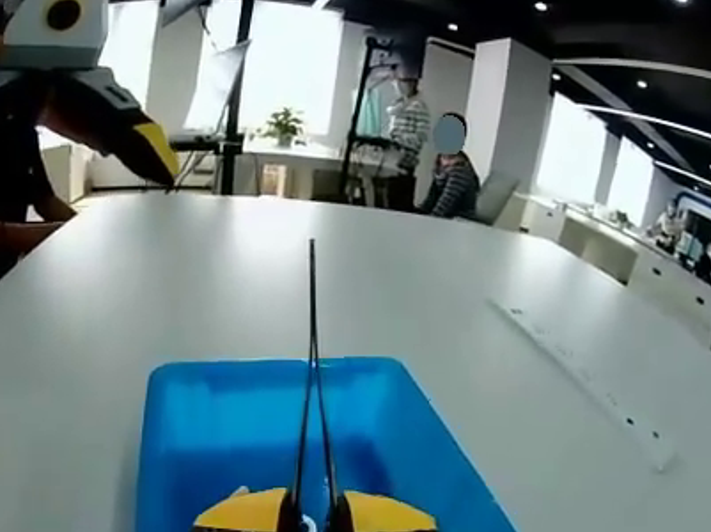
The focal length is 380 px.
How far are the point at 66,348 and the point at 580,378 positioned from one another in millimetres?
443

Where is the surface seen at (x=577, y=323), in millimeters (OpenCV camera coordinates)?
(299, 65, 436)

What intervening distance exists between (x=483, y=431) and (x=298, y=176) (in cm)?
308.9

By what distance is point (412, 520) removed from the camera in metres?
0.08

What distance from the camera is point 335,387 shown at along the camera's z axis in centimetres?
17.7

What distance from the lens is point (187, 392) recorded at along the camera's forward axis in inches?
5.75

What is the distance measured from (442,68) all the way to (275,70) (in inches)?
79.80

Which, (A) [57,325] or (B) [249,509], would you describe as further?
(A) [57,325]

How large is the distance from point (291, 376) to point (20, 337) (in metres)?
0.23

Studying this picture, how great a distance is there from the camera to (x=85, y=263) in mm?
339

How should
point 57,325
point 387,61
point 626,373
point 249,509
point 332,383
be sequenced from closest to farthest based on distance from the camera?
1. point 249,509
2. point 332,383
3. point 57,325
4. point 626,373
5. point 387,61

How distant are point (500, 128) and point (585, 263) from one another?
3.40 metres

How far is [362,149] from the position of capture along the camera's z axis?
224.9 centimetres

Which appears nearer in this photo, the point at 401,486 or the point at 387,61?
the point at 401,486

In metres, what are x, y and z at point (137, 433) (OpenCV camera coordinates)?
(-0.115, 0.086, 0.159)

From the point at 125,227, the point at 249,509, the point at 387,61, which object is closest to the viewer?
the point at 249,509

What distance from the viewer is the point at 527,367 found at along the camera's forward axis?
30.6 cm

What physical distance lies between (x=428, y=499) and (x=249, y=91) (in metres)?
4.35

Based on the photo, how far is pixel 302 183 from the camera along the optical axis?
3086mm

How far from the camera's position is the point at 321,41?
12.503 ft

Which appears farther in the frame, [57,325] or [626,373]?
[626,373]

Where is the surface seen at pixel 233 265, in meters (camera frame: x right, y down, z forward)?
(-0.134, -0.003, 0.397)

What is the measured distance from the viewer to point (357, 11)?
148.61 inches
